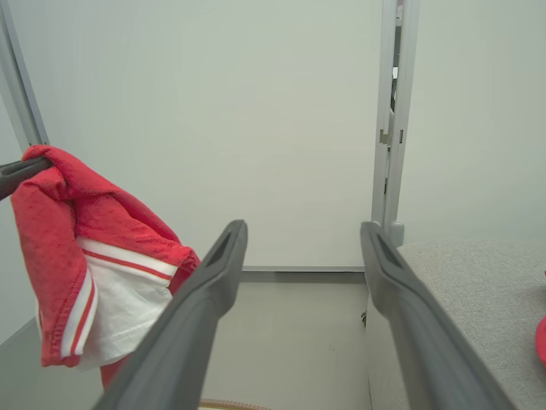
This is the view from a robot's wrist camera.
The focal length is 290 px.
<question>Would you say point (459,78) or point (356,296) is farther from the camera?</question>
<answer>point (356,296)</answer>
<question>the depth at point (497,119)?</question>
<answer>about 671 mm</answer>
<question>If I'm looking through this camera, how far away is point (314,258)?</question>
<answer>about 901 mm</answer>
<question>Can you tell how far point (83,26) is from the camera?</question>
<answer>about 743 mm</answer>
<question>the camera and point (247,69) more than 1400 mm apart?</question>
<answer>nope</answer>
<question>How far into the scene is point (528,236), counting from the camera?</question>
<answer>about 759 mm</answer>
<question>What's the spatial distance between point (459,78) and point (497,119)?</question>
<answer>about 146 mm</answer>
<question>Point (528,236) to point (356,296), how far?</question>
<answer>about 527 mm</answer>
